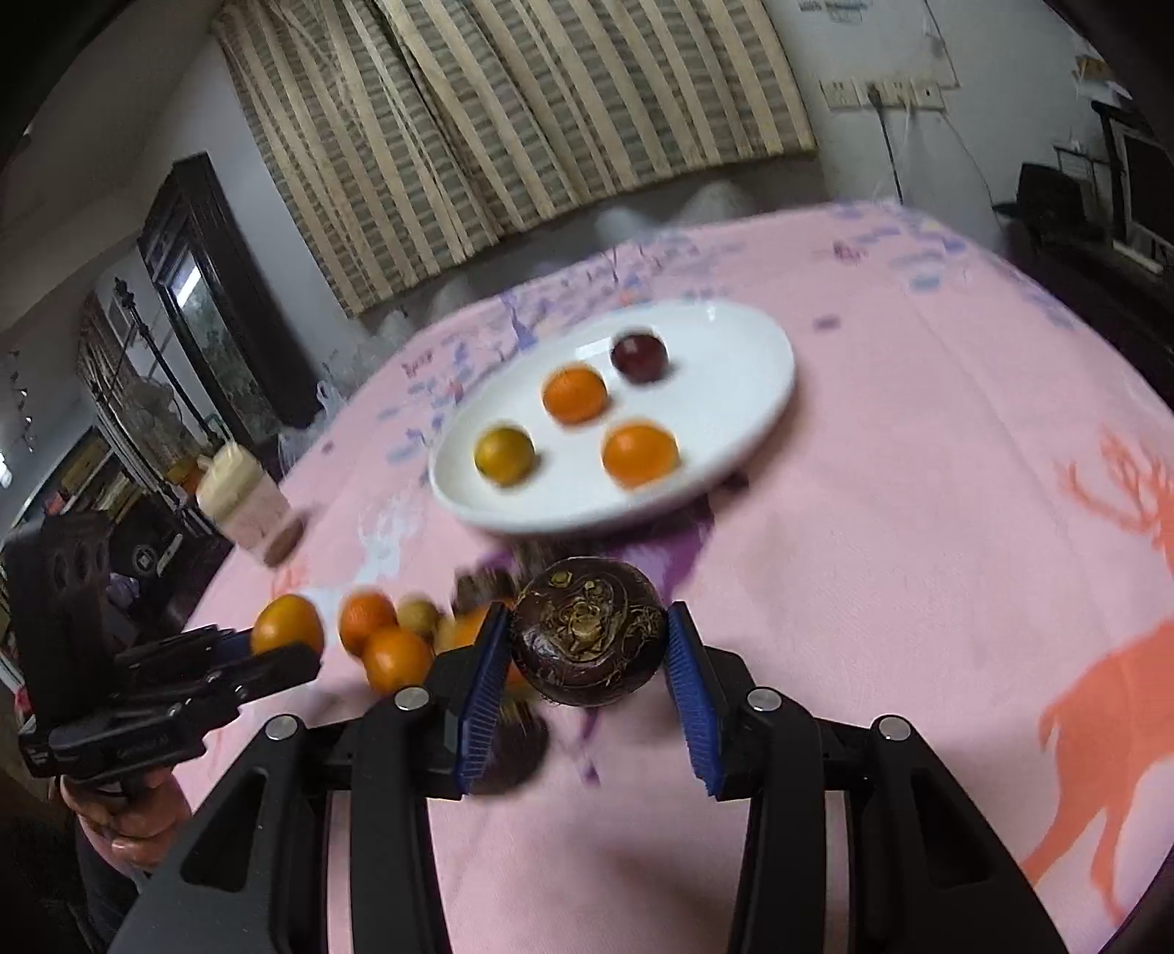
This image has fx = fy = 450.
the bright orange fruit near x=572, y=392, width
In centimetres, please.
4.4
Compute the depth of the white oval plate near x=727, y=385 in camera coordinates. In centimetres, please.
28.5
